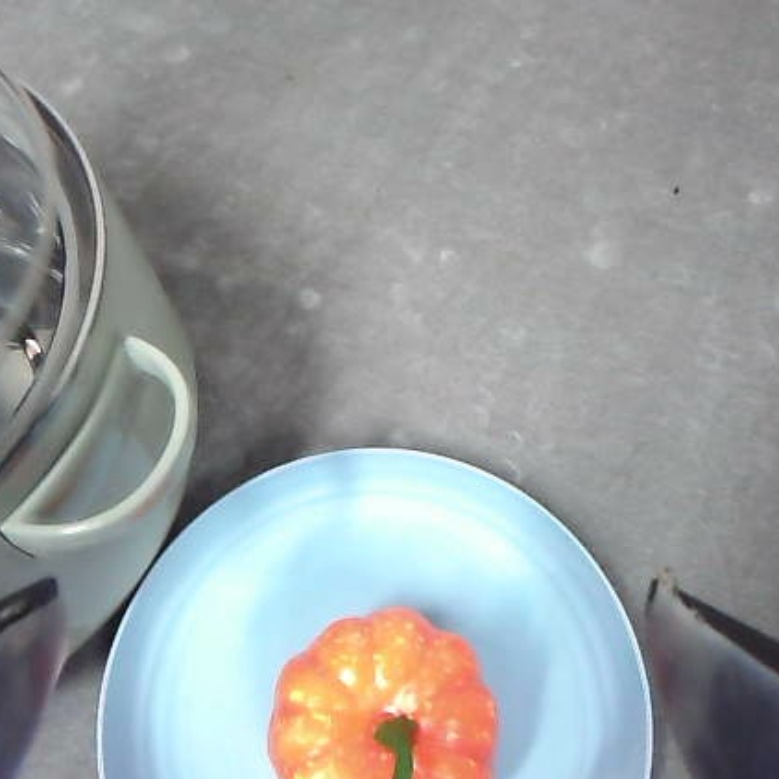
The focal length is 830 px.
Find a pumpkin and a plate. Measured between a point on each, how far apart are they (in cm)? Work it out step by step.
Pumpkin: pixel (384, 726), depth ≈ 26.7 cm
Plate: pixel (216, 630), depth ≈ 34.1 cm
Difference in the image plane ≈ 6.8 cm
Depth difference = 34.1 − 26.7 = 7.4 cm
Distance = √(difference in the image plane² + depth difference²) = √(6.8² + 7.4²) = 10.0 cm
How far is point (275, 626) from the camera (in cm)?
34.2
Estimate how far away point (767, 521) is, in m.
0.348
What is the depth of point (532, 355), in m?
0.391
